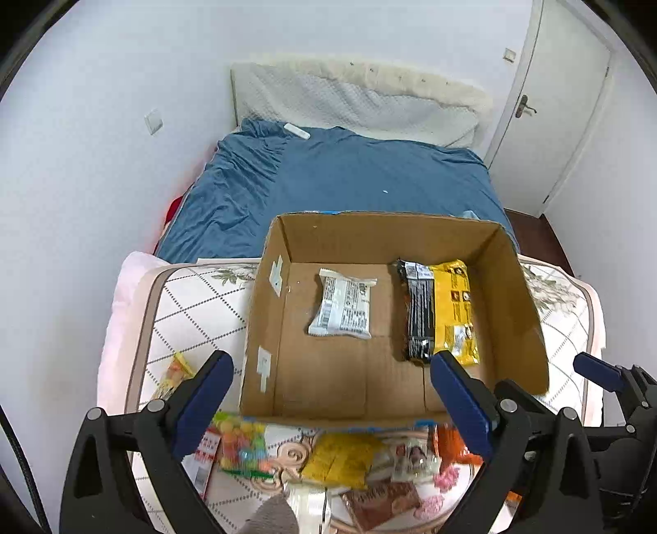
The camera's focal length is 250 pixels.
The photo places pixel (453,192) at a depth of 105 centimeters.
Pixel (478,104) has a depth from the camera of 105 centimeters.
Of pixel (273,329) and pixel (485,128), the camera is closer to pixel (273,329).
